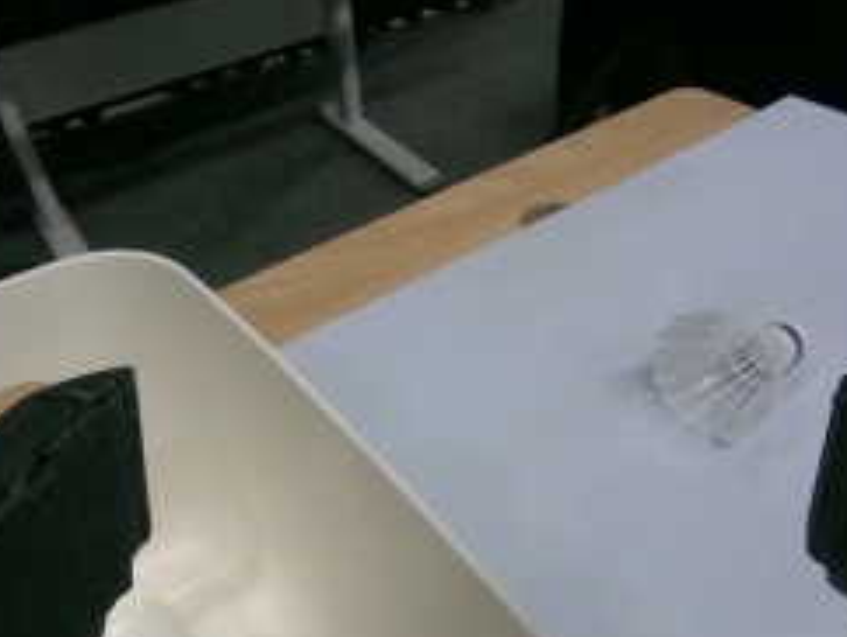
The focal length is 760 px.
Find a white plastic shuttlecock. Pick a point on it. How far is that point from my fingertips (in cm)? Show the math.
Where the fingertips would meet: pixel (474, 433), depth ≈ 11.4 cm
White plastic shuttlecock: pixel (726, 358), depth ≈ 37.8 cm
Forward = object depth - fingertip depth = 37.8 - 11.4 = 26.4 cm
Right of the fingertips ≈ 14.8 cm
Down from the fingertips ≈ -2.0 cm
Distance = √(forward² + right² + down²) = √(26.4² + 14.8² + (-2.0)²) = 30.3 cm
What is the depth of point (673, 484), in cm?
35.0
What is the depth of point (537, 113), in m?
2.008
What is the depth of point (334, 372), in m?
0.415
